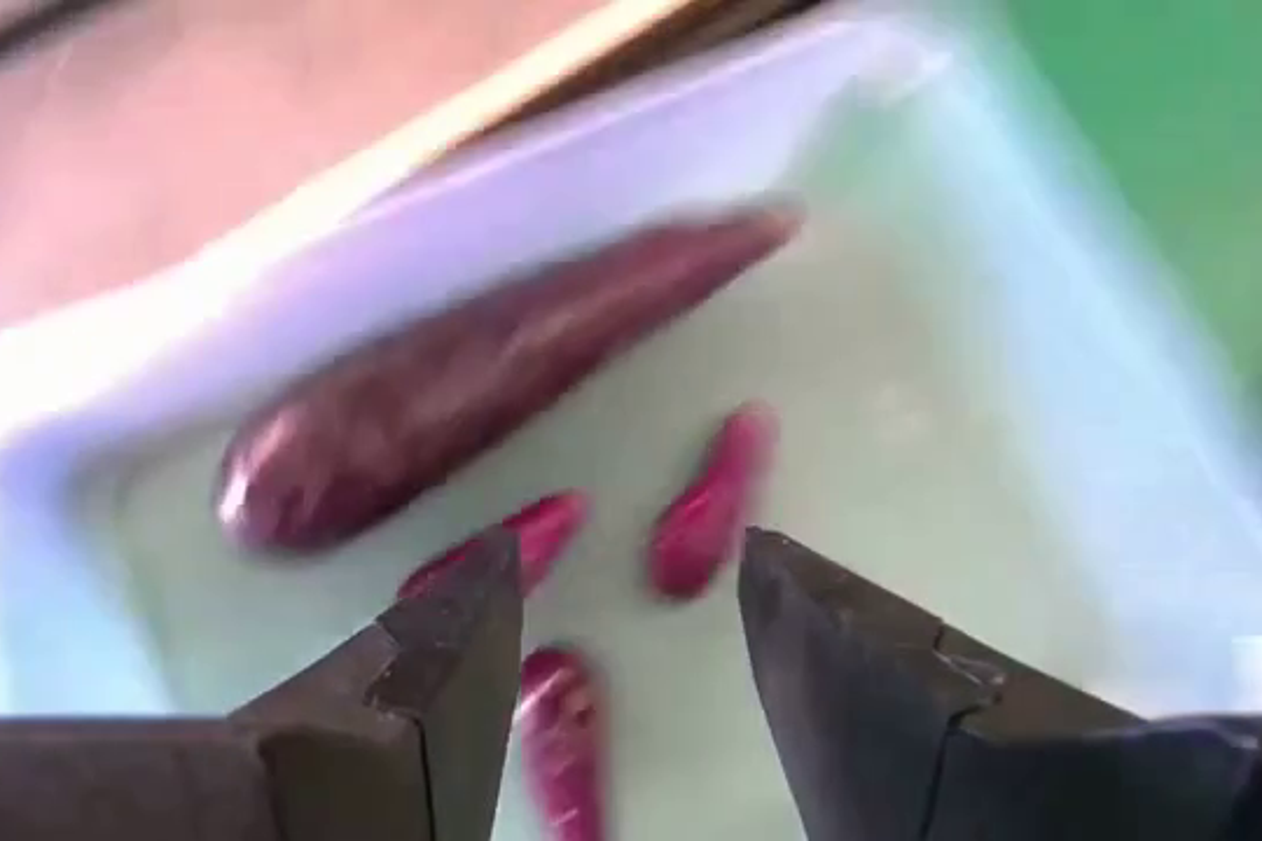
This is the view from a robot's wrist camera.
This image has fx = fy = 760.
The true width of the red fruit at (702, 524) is 1.8 cm.
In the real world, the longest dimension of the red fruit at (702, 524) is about 6.0 cm.
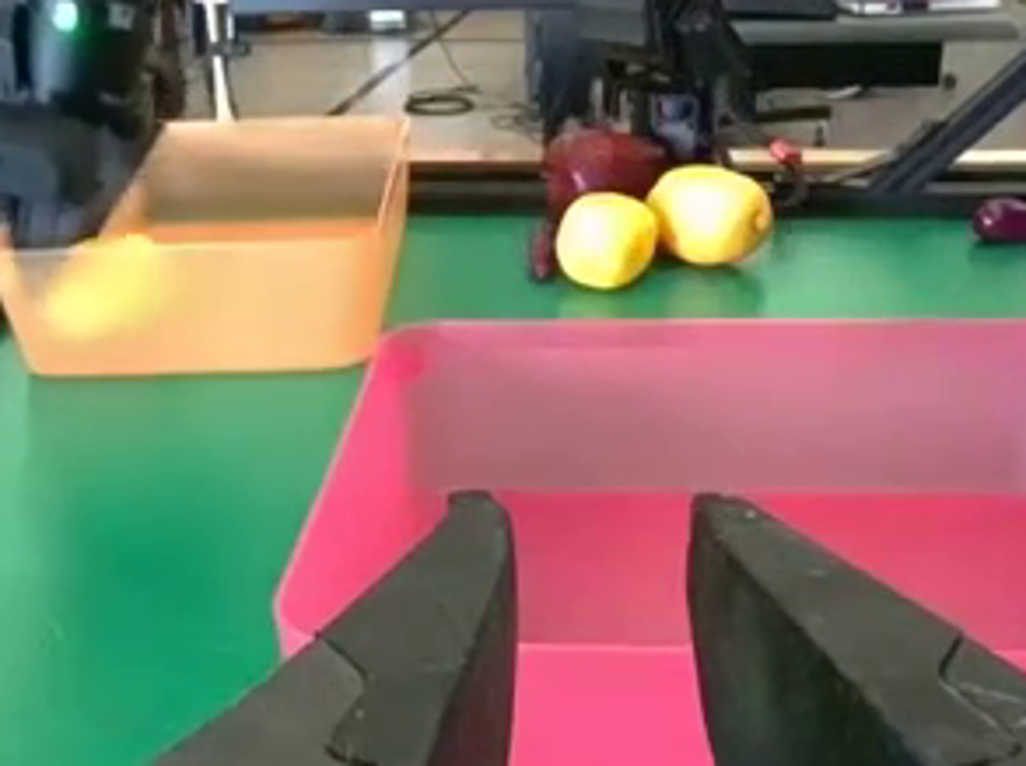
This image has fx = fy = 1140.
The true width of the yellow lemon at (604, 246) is 5.5 cm.
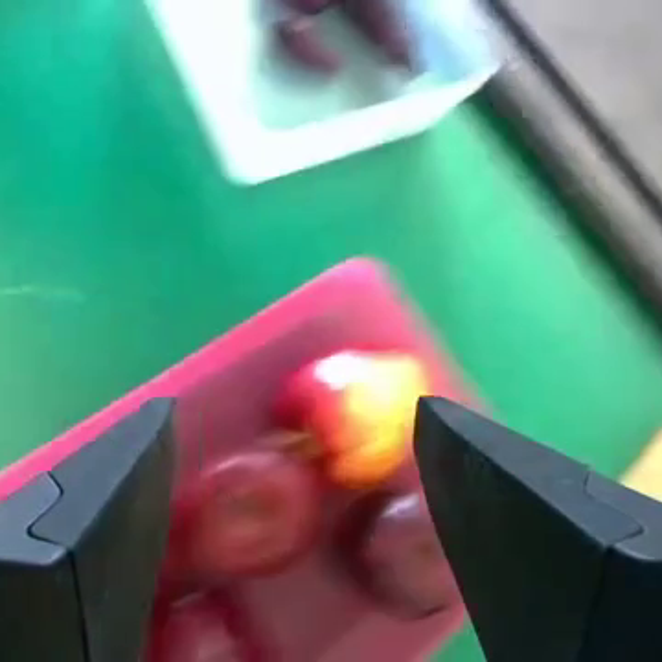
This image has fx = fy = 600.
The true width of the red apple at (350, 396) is 7.4 cm.
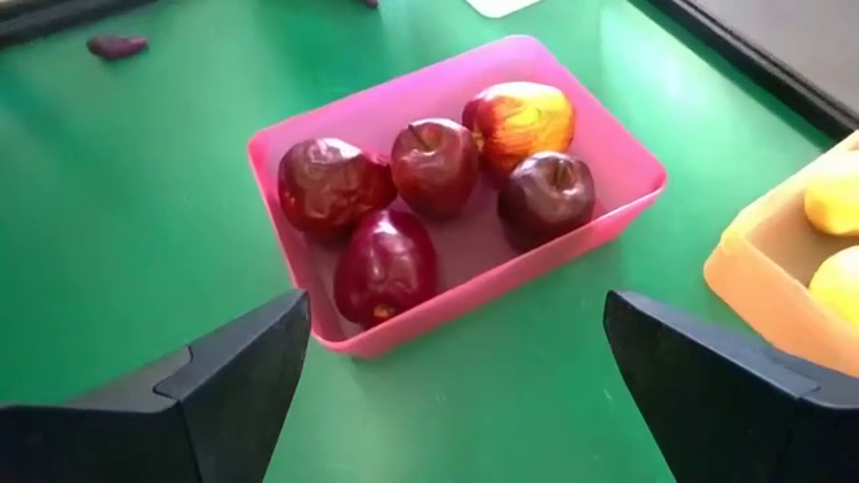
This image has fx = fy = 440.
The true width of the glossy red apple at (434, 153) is 6.1 cm.
